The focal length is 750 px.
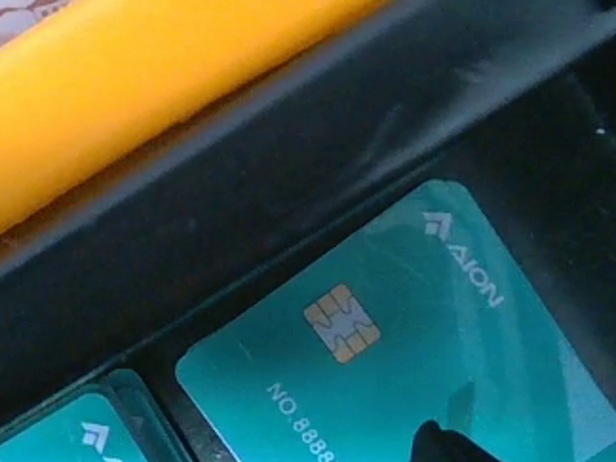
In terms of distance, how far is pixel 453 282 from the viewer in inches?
4.86

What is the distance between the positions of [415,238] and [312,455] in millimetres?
39

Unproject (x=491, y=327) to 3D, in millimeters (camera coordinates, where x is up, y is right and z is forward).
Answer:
(-15, 29, 124)

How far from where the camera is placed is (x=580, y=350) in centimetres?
12.6

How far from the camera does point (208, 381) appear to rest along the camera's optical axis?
0.123 metres

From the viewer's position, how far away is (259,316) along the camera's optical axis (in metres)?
0.122

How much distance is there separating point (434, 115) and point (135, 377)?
0.088 metres

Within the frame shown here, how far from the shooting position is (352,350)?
0.404 ft

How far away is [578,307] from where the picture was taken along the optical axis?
126 millimetres

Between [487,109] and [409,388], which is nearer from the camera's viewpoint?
[487,109]

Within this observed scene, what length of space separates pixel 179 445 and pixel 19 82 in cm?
8.8

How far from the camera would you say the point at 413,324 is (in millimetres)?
123

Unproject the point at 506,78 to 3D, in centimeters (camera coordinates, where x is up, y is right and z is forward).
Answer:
(0.9, 1.2, 4.7)

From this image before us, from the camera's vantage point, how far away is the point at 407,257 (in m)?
0.122

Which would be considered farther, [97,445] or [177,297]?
[97,445]

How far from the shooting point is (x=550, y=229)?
0.124m

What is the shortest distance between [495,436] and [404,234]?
3.6cm

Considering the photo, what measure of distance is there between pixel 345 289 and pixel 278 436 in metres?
0.027

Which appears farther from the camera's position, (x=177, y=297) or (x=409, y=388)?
(x=409, y=388)

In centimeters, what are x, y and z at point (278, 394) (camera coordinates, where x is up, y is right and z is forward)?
(-2.7, -0.5, 12.3)
